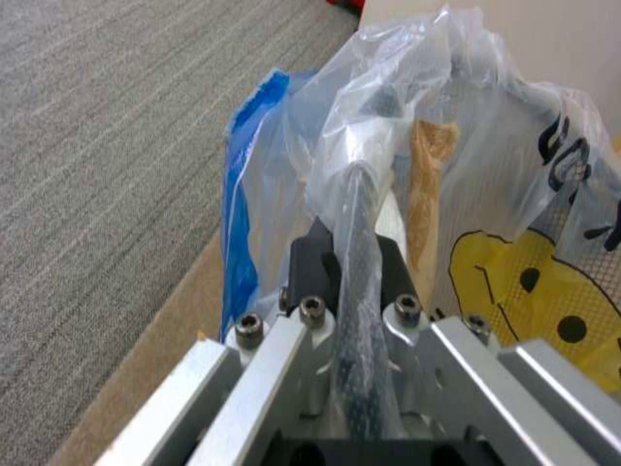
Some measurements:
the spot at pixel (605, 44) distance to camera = 68.4 centimetres.
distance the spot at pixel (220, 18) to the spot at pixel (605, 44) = 93.6 centimetres.
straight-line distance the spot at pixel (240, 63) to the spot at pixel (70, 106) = 38.2 centimetres.
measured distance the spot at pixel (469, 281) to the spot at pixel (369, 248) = 16.5 centimetres.
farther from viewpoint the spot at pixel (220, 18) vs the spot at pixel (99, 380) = The spot at pixel (220, 18).
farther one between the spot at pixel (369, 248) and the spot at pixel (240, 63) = The spot at pixel (240, 63).
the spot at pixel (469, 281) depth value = 23.1 centimetres.
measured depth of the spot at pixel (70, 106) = 63.1 centimetres.
